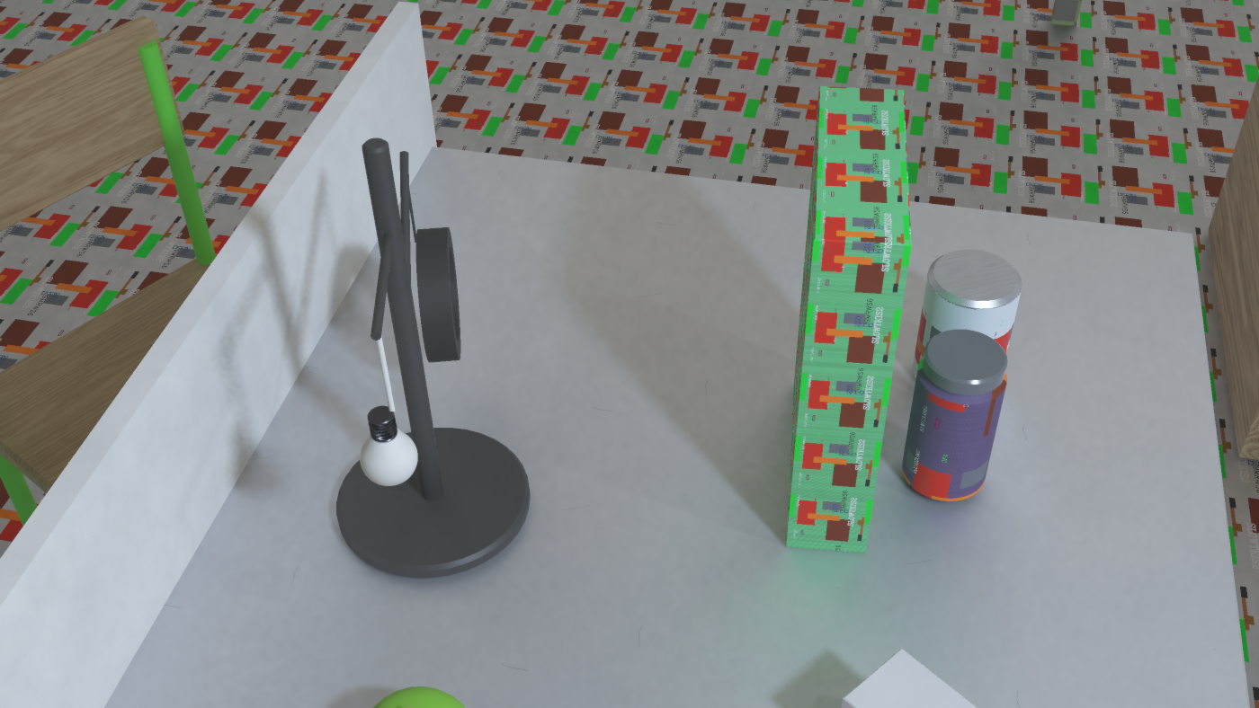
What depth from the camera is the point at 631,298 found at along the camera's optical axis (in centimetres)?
126.9

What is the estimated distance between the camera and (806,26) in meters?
3.486

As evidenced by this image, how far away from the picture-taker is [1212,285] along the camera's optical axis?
106.61 inches

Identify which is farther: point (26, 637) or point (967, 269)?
point (967, 269)

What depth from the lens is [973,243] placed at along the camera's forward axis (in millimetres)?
1321

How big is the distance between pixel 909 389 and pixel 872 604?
23.3cm

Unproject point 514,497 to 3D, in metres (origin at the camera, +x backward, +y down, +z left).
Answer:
(-1.073, 0.111, 0.088)

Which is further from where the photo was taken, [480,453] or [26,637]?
[480,453]

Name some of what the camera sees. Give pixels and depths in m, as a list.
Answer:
- jar (954, 414): 1.012 m
- box (848, 314): 0.890 m

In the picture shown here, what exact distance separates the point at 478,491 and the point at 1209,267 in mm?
2113

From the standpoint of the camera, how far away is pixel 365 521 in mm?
1057

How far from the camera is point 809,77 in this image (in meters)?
3.304

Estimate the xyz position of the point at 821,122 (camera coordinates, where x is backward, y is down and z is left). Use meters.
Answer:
(-0.950, -0.158, -0.131)

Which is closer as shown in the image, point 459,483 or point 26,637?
point 26,637

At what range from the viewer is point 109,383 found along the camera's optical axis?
6.160 ft

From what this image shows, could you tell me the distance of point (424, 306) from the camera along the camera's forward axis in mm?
1055

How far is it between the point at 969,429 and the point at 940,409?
0.091ft

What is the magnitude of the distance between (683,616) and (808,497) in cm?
12.5
